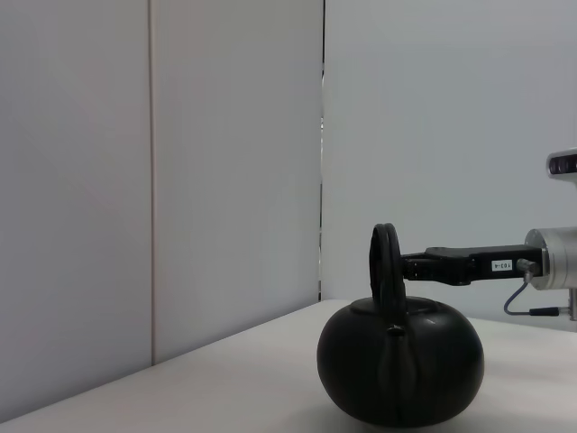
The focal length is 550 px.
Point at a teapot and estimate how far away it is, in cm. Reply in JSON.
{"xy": [399, 356], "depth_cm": 40.8}
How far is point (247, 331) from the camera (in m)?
0.765
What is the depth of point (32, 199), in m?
0.492
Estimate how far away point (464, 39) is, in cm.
82.1
